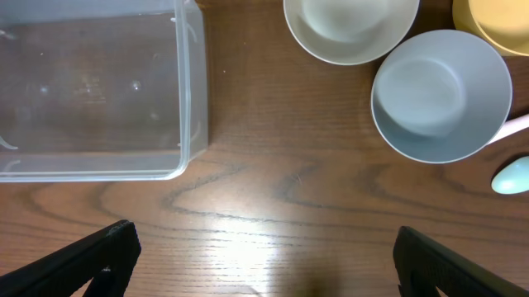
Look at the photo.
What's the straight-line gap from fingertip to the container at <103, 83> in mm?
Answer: ~311 millimetres
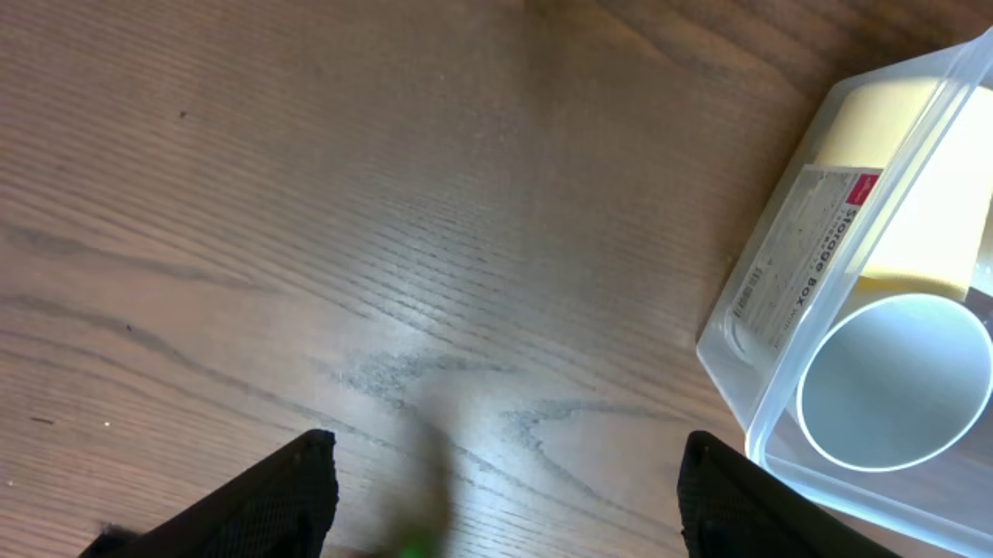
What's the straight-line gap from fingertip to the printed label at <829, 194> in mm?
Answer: ~191 millimetres
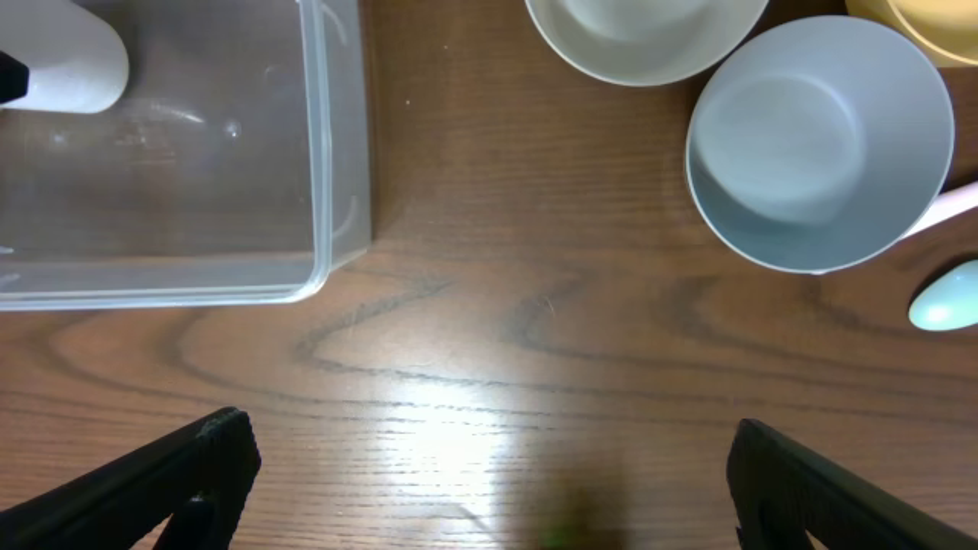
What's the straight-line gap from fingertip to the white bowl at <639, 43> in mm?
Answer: ~259 millimetres
